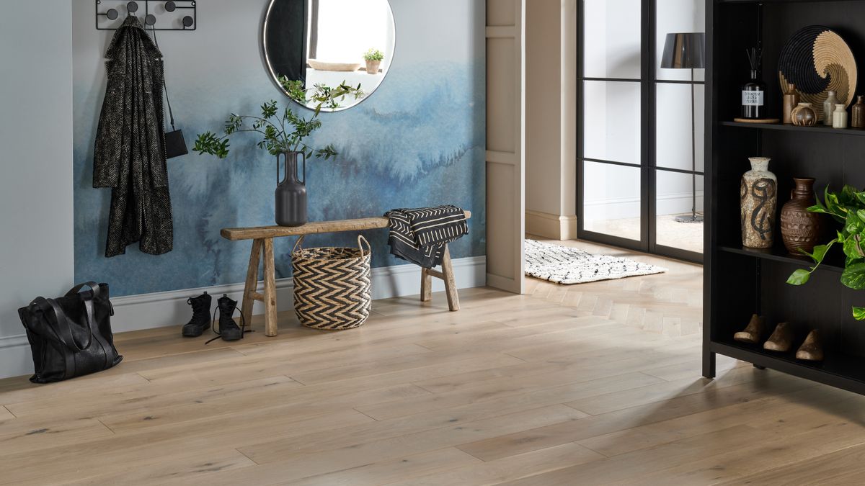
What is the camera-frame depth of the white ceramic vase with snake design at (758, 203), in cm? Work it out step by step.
Opposite edges: (758, 156), (758, 249)
Real size parallel to the image plane ≈ 35.2 cm
Apparent size = 249 − 156 = 93 px
Focal length ≈ 980 px
Depth = focal length × real size / apparent size = 980 × 35.2 / 93 = 370.9 cm
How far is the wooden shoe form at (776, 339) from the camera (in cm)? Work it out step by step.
Opposite edges: (763, 344), (792, 344)
Real size parallel to the image plane ≈ 11.0 cm
Apparent size = 792 − 763 = 29 px
Depth = focal length × real size / apparent size = 980 × 11.0 / 29 = 371.7 cm
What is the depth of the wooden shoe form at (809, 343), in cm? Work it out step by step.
Opposite edges: (812, 329), (812, 361)
Real size parallel to the image plane ≈ 11.7 cm
Apparent size = 361 − 329 = 32 px
Depth = focal length × real size / apparent size = 980 × 11.7 / 32 = 358.3 cm
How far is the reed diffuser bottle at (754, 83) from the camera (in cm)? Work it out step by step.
Opposite edges: (753, 47), (753, 119)
Real size parallel to the image plane ≈ 27.2 cm
Apparent size = 119 − 47 = 72 px
Depth = focal length × real size / apparent size = 980 × 27.2 / 72 = 370.2 cm
